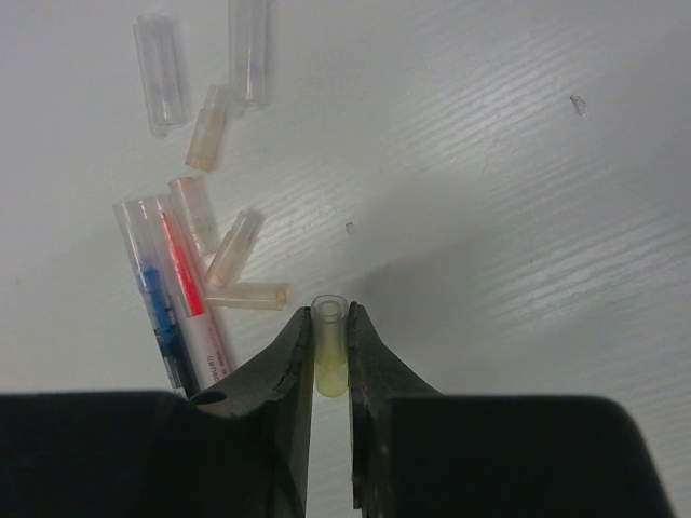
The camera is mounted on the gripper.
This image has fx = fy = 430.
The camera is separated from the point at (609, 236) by 6in.
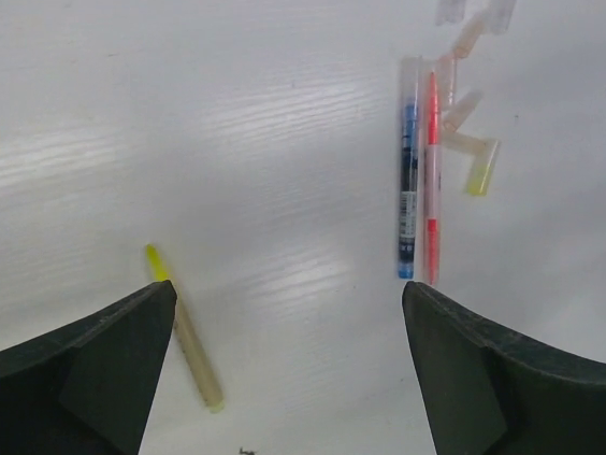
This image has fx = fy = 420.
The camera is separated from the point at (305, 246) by 10in.
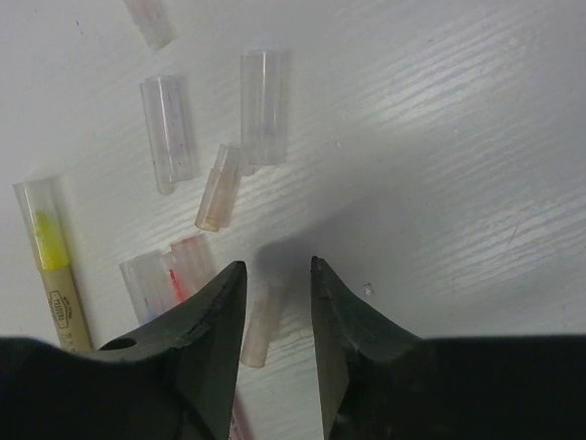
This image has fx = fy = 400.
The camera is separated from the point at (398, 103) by 5in.
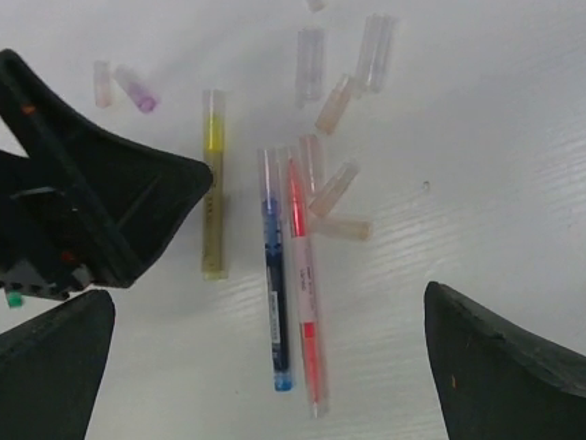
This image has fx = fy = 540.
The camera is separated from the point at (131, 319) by 15in.
